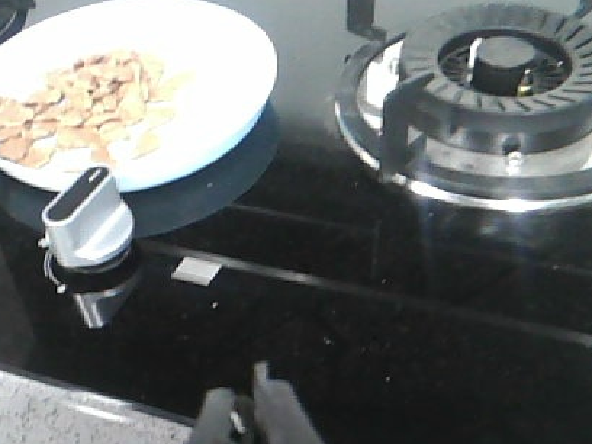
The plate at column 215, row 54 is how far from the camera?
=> Maybe 0.459 meters.
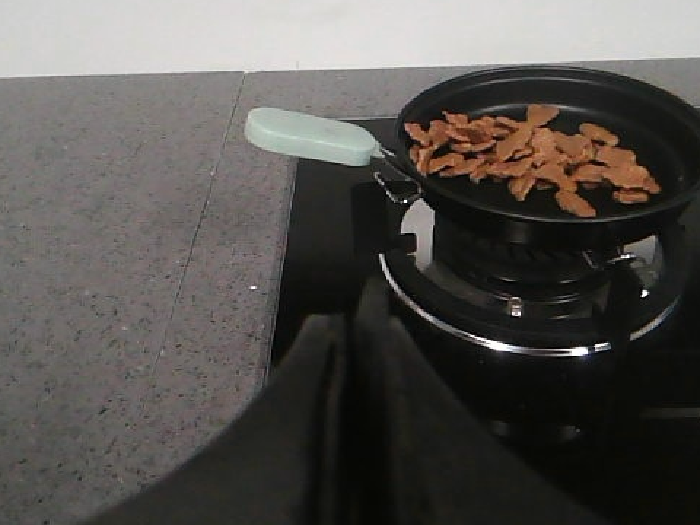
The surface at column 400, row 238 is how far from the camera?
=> Maybe 0.416 meters.
